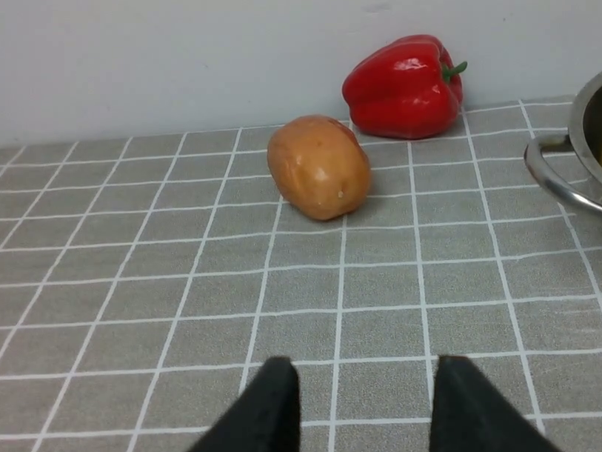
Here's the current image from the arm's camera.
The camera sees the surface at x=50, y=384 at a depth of 348 millimeters.
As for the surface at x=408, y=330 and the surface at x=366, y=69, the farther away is the surface at x=366, y=69.
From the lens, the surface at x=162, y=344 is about 362 millimeters away.
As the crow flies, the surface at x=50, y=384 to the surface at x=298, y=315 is 129 millimeters.
